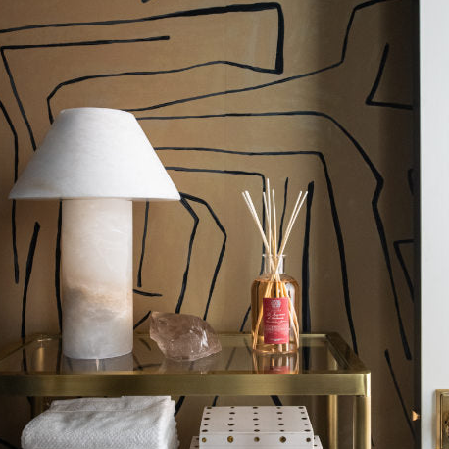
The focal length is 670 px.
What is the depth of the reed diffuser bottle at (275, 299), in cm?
102.8
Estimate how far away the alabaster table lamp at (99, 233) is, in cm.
97.8
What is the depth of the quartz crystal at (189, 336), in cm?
102.4
